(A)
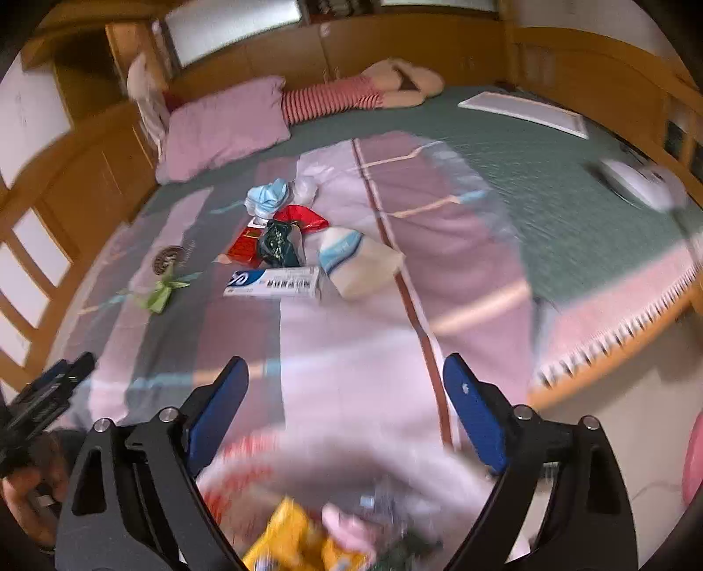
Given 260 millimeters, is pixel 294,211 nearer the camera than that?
Nope.
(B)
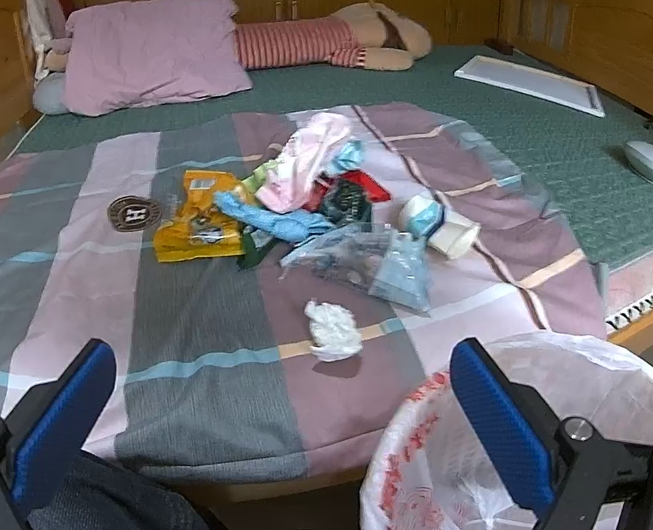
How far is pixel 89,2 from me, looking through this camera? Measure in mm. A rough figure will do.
Approximately 1098 millimeters.
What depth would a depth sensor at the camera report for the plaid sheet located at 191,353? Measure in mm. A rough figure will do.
Approximately 362 millimeters.
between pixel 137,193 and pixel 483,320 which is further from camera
Pixel 137,193.
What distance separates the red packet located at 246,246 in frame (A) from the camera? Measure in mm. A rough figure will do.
Approximately 394 millimeters.
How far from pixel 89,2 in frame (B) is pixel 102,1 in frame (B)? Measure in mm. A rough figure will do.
Approximately 52 millimeters.
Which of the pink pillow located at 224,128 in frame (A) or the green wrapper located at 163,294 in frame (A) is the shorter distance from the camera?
The green wrapper.
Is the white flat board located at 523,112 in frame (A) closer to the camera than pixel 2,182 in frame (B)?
Nope.
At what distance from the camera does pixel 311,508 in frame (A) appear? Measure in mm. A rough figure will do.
Approximately 176 millimeters.
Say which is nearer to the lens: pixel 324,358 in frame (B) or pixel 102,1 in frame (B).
Pixel 324,358 in frame (B).
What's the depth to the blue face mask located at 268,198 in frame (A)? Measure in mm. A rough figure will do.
Approximately 357 millimeters.
